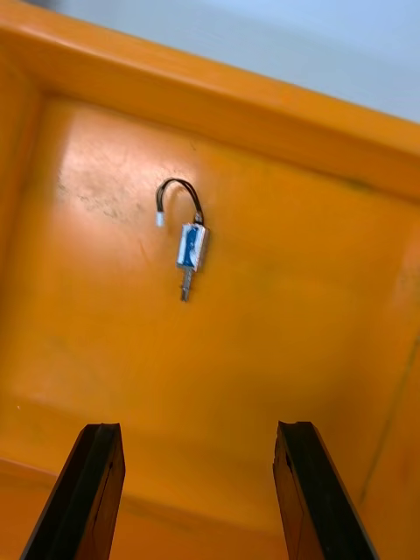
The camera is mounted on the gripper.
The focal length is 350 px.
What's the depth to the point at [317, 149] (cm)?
20.5 centimeters
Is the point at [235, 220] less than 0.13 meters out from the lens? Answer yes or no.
No
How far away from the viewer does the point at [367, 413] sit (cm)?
25.1 centimeters
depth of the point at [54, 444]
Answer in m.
0.254 meters
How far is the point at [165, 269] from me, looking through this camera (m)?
0.244 meters
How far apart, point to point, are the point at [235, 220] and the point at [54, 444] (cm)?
21.3 centimeters
